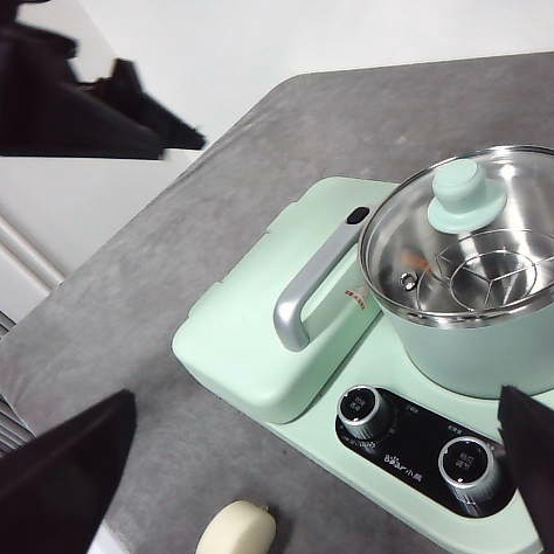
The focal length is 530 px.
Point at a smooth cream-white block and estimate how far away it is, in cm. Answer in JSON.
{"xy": [239, 534], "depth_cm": 38.2}
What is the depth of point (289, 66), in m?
1.076
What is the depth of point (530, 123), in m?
0.629
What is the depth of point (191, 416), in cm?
53.9
